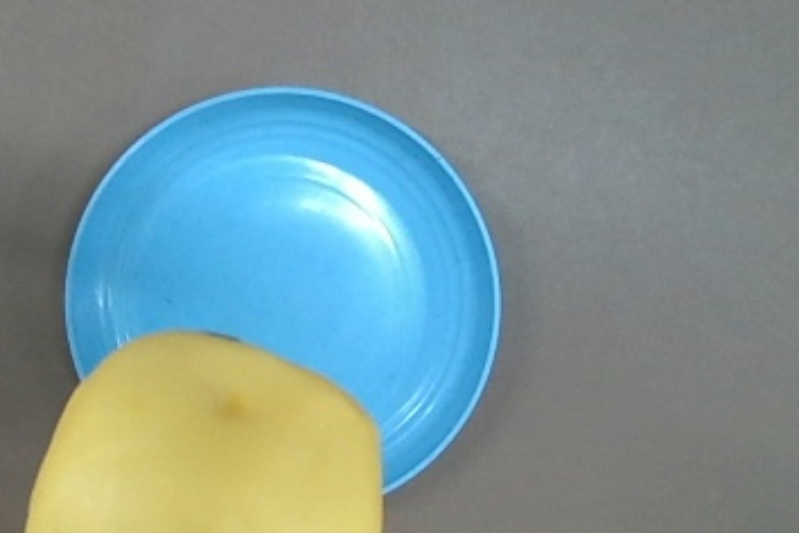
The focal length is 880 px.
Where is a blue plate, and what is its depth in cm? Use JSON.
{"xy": [287, 220], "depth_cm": 39.0}
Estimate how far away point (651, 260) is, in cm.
38.5
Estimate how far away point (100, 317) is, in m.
0.395
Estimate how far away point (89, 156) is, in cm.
39.7
